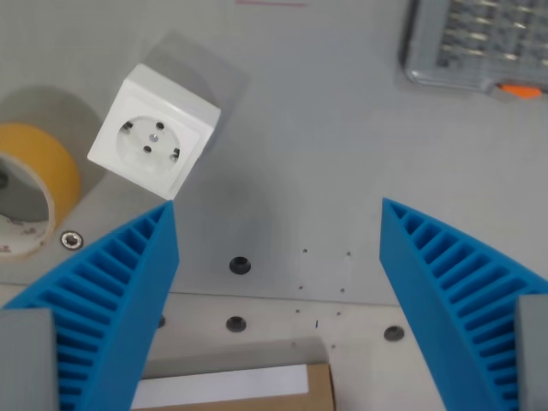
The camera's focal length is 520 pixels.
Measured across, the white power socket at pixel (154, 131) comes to 61 mm.
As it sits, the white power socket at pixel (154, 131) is 50 mm tall.
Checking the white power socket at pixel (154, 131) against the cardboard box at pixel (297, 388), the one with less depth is the white power socket.
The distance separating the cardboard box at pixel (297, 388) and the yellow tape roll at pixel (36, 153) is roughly 278 mm.
